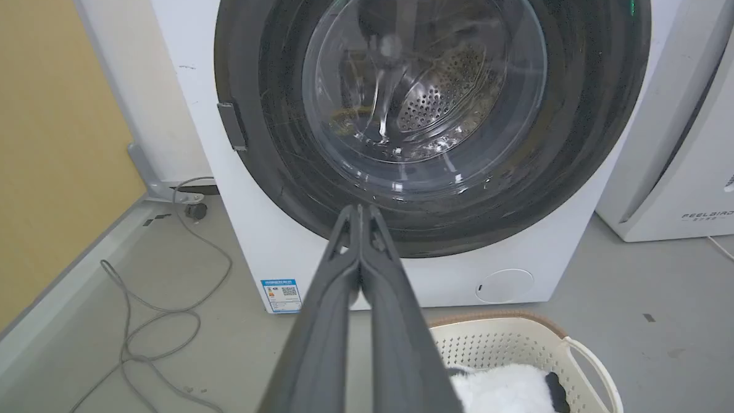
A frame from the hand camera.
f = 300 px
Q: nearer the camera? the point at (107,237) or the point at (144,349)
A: The point at (144,349).
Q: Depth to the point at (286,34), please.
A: 32.3 cm.
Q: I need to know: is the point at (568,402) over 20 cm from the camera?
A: Yep.
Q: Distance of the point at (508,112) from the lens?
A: 42.0 cm.
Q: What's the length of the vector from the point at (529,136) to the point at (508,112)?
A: 5.0 cm.
